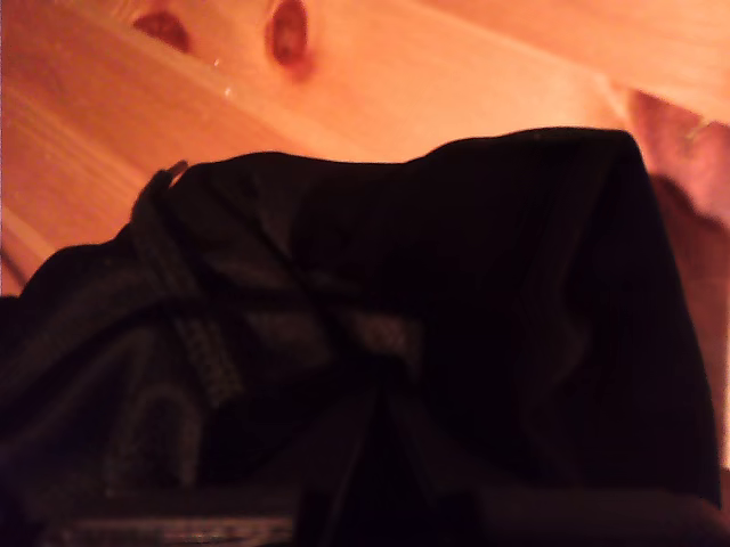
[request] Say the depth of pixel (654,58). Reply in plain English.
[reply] The z-distance from the camera to pixel (654,58) is 0.130 m.
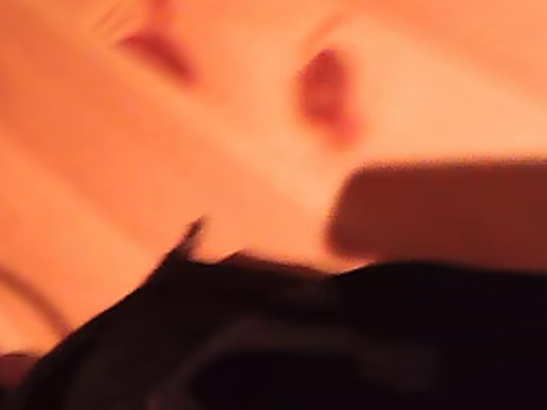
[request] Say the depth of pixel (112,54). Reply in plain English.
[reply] The z-distance from the camera to pixel (112,54) is 0.306 m.
